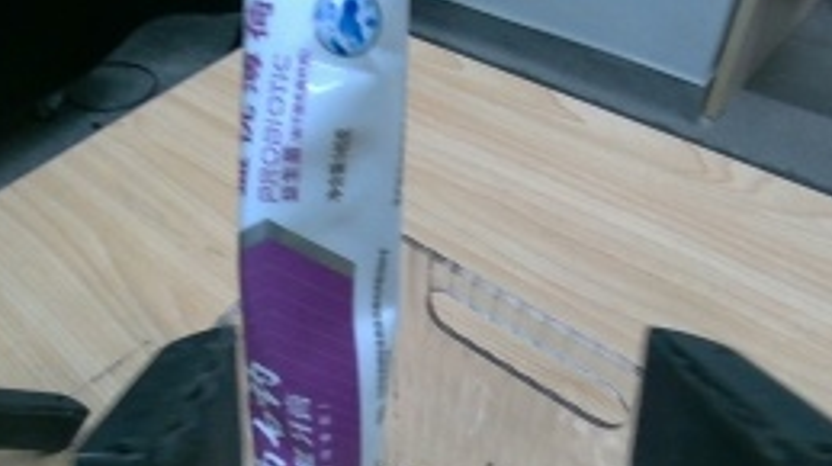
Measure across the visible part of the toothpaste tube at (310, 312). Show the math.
True span ≈ 3.6 cm
Edges: (239, 311), (393, 315)
Apparent span = √((393 - 239)² + (315 - 311)²) = 154 px
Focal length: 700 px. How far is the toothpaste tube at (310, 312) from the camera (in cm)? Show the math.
Distance from the camera = focal length · true span / apparent span = 700 · 3.6 / 154 = 16.4 cm
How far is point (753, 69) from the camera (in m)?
1.374
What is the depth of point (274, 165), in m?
0.141
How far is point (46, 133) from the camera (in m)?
1.407
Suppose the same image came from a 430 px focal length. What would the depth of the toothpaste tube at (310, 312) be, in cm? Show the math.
Distance from the camera = focal length · true span / apparent span = 430 · 3.6 / 154 = 10.1 cm
